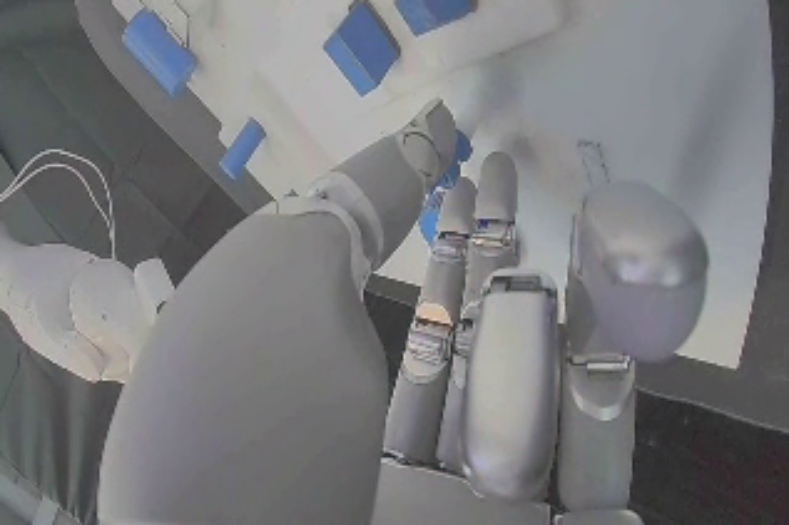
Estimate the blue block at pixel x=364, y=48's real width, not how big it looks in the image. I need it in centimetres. roughly 2.0 cm
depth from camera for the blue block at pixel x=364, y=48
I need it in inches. roughly 4.1 in
